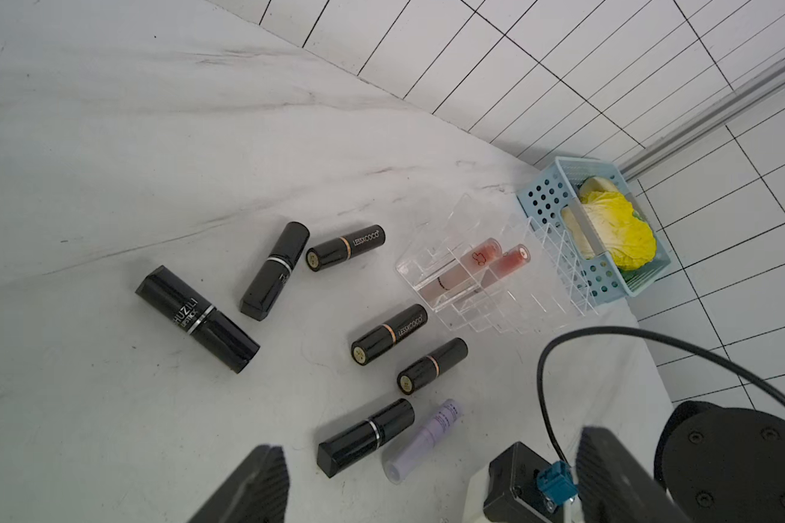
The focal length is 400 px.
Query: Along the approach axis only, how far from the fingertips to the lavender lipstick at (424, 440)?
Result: About 0.147 metres, forward only.
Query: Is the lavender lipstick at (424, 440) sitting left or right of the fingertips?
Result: Going by the photo, right.
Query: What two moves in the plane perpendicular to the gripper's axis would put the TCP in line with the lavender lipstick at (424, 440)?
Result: Move 0.012 metres right and 0.189 metres down.
